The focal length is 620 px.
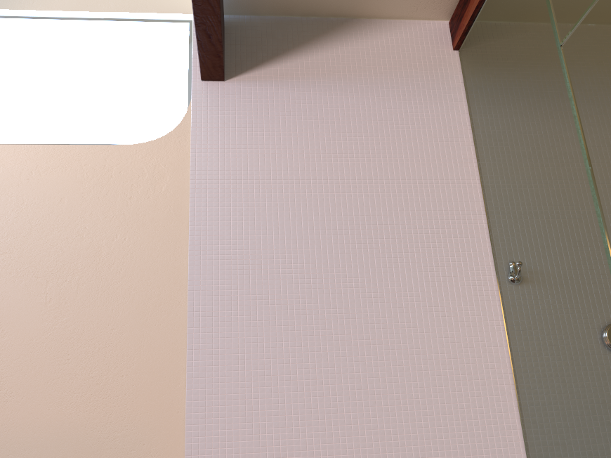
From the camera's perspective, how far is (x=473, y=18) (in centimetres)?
241

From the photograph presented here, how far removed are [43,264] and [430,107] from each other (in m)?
1.53

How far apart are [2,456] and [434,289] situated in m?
1.46

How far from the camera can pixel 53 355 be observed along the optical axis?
6.39ft

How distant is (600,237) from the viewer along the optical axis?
1543mm

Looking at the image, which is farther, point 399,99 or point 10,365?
point 399,99

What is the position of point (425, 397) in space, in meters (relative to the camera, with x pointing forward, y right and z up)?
(2.00, 0.39, -0.55)

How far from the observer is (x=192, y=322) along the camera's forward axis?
79.6 inches

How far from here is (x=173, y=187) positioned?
87.1 inches

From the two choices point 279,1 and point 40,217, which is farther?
point 279,1

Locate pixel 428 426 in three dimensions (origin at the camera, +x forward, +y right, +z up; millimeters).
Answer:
(1968, 393, -634)

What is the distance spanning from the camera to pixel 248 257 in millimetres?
2128

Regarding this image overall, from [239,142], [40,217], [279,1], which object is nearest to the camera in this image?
[40,217]

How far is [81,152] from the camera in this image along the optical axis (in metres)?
2.24

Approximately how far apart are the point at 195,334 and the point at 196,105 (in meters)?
0.88

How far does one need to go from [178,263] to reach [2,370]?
24.9 inches

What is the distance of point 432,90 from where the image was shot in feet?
8.18

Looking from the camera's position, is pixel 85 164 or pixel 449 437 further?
pixel 85 164

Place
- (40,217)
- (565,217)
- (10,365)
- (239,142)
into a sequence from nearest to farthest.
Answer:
(565,217) < (10,365) < (40,217) < (239,142)

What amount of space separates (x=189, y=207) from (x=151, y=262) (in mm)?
237

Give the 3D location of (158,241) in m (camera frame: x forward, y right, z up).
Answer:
(2.12, -0.50, -0.04)

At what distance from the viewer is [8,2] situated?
8.19 ft

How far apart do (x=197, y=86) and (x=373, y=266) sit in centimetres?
97
